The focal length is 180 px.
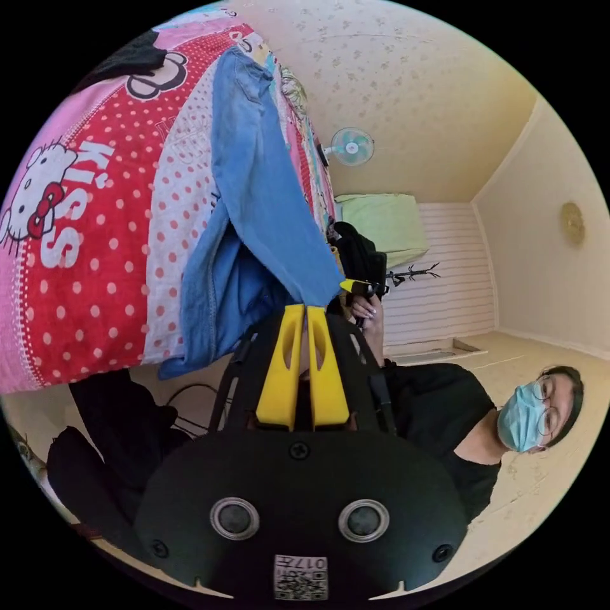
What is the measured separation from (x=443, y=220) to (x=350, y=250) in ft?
8.231

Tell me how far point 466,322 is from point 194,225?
304.5cm

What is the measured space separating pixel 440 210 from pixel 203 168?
3.119 meters

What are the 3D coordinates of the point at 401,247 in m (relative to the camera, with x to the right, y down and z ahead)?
(1.258, -0.867, 2.092)

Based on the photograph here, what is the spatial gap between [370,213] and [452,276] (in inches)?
58.91

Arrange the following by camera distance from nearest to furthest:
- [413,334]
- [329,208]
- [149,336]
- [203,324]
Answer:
1. [149,336]
2. [203,324]
3. [329,208]
4. [413,334]

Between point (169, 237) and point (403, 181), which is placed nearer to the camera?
point (169, 237)

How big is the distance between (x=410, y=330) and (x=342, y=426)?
278.2 cm

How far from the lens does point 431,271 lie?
216.2cm

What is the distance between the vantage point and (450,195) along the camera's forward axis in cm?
175.7

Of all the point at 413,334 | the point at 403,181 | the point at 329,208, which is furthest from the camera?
the point at 413,334

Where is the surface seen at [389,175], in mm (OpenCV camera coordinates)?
(1018, -1691, 1674)

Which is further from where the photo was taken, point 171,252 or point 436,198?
point 436,198

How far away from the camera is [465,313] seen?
198.2cm

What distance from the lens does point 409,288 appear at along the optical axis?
2.332 m

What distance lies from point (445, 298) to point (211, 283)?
284.5 cm

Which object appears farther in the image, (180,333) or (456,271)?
(456,271)

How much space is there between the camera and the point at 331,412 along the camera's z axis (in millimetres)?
64

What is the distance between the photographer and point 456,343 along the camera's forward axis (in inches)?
78.07

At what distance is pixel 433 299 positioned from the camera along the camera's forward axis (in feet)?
7.186

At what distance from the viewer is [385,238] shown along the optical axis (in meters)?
2.164

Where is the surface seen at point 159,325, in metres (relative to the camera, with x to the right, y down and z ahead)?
(-0.139, 0.011, 0.135)

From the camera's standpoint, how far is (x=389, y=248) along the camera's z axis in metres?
2.160
